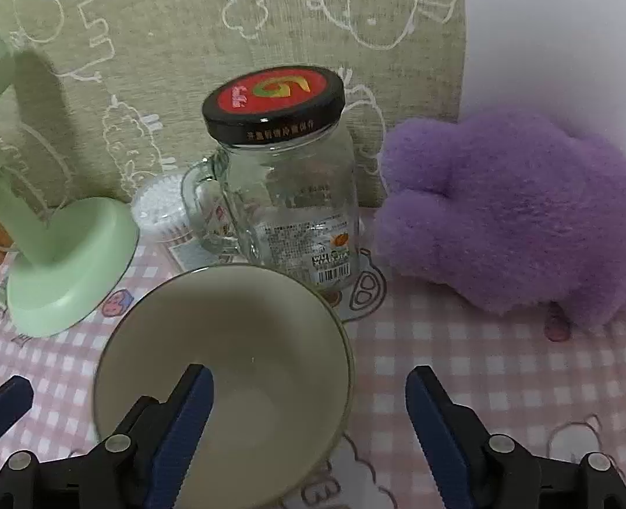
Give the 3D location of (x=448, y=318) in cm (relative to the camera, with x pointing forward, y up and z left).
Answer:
(22.7, -4.2, -9.1)

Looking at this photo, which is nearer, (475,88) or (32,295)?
(475,88)

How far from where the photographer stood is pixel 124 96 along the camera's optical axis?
263mm

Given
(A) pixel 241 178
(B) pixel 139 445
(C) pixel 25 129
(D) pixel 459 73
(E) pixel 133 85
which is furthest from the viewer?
(C) pixel 25 129

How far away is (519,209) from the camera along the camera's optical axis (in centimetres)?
18.4

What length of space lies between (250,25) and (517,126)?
0.188 metres

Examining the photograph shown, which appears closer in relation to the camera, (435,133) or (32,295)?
(435,133)

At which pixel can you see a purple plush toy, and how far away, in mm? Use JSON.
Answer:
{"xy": [522, 213], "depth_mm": 184}

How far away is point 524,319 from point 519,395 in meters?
0.056

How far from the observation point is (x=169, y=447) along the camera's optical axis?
0.073 m

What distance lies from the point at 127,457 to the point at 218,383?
12.4 centimetres

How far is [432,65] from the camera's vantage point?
0.211 m

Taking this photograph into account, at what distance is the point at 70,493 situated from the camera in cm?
5.6

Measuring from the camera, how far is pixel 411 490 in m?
0.159

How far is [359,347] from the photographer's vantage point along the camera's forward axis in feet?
0.727

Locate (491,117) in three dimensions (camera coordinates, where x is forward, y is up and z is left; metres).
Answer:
(0.205, 0.093, -0.118)

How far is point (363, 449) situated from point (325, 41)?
25.7cm

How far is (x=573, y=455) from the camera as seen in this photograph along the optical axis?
0.493 feet
